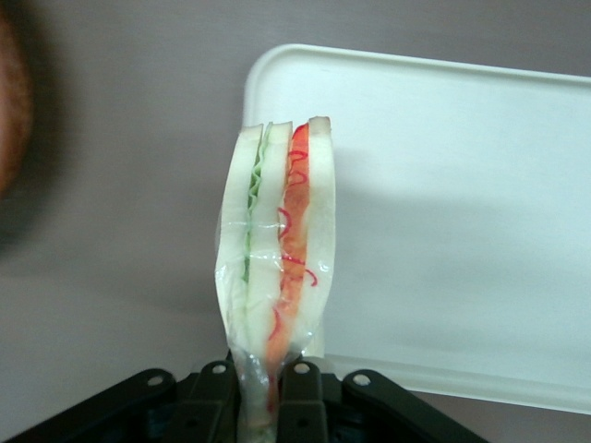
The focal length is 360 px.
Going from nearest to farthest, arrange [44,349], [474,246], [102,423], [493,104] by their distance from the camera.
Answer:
1. [102,423]
2. [493,104]
3. [474,246]
4. [44,349]

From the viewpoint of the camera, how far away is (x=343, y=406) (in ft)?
0.347

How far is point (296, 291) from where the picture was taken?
0.443 feet

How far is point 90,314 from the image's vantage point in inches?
12.93

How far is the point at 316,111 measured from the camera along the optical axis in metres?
0.264

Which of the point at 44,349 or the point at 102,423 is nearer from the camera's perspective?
the point at 102,423

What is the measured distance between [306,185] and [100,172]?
0.211m

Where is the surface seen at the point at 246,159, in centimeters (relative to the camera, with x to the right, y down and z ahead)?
(-2.5, -3.2, 17.2)

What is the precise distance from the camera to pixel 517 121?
256 mm

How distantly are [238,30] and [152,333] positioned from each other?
267mm

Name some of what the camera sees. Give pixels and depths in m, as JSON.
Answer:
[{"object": "tray", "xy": [462, 221], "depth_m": 0.279}, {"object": "wrapped sandwich", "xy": [275, 268], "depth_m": 0.139}]

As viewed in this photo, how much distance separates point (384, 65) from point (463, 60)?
5.4 centimetres

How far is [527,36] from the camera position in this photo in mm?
242

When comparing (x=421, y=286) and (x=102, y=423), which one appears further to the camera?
(x=421, y=286)

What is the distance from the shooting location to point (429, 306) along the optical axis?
0.302 meters

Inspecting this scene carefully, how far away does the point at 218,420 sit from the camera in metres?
0.088

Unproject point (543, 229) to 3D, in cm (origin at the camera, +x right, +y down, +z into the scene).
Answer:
(19.1, 0.2, 27.7)

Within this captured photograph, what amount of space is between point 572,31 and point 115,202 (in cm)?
35.7
